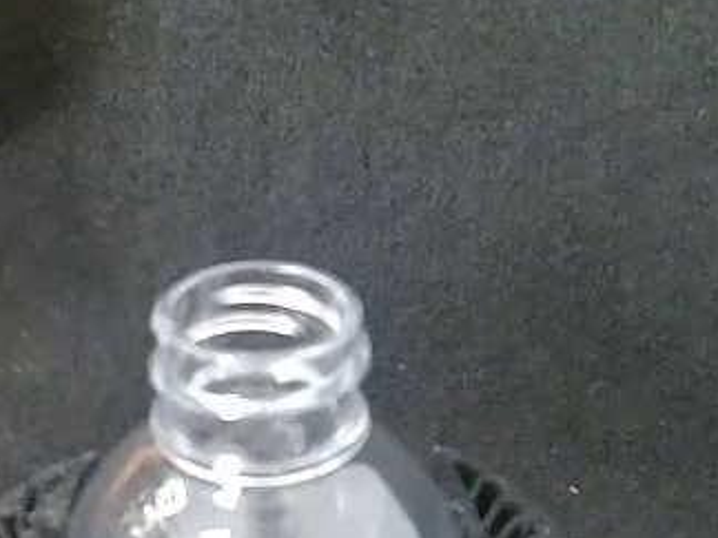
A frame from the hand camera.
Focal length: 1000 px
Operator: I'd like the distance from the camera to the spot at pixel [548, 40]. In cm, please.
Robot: Around 21.3cm
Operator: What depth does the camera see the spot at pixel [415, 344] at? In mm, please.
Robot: Around 200mm
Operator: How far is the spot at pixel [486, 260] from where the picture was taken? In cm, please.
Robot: Around 20.4cm
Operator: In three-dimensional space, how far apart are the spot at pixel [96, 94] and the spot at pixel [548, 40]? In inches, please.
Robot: Around 3.6in
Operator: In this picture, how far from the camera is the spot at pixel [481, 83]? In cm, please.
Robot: Around 21.0cm
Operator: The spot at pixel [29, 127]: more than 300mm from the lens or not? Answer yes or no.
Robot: No
